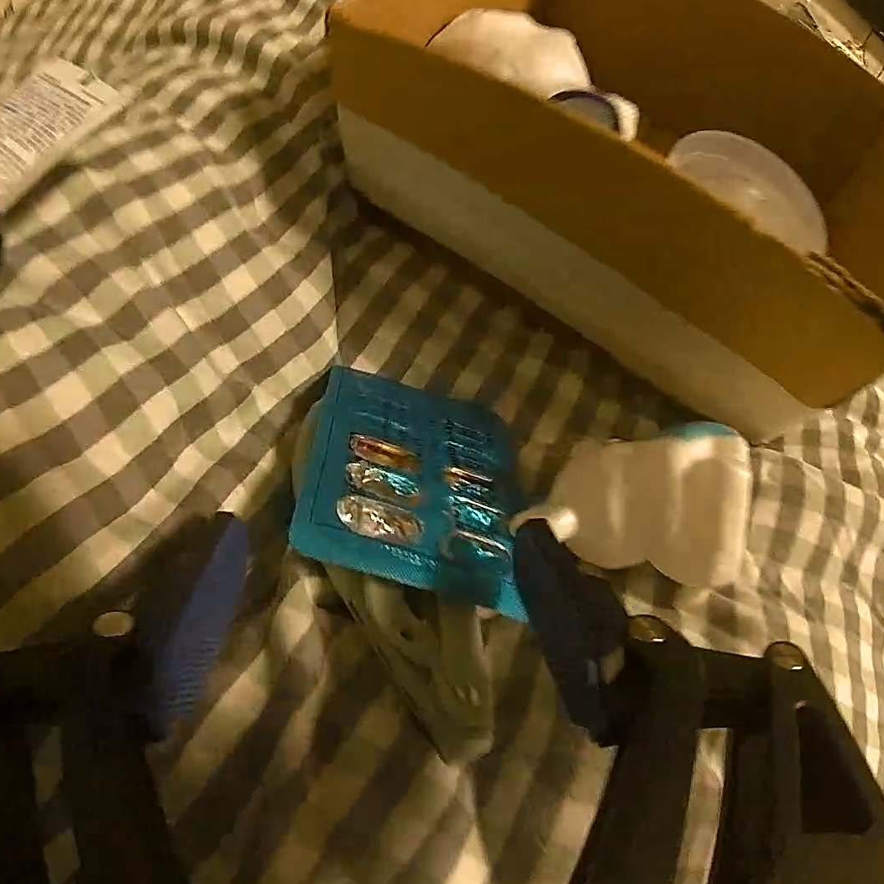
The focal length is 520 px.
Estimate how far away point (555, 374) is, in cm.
19.9
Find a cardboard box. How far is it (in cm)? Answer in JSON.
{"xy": [742, 328], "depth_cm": 12.5}
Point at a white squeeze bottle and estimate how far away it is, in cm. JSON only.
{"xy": [667, 502], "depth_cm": 11.3}
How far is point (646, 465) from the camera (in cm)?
12.0
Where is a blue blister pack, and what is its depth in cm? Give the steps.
Position in the image: (411, 494)
Endpoints: (309, 460), (511, 515)
Apparent size = sqrt((511 - 309)**2 + (515 - 460)**2) = 209 px
Real size ~ 6.0 cm
Depth = focal length * real size / apparent size = 520 * 6.0 / 209 = 14.9 cm
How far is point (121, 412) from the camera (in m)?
0.123
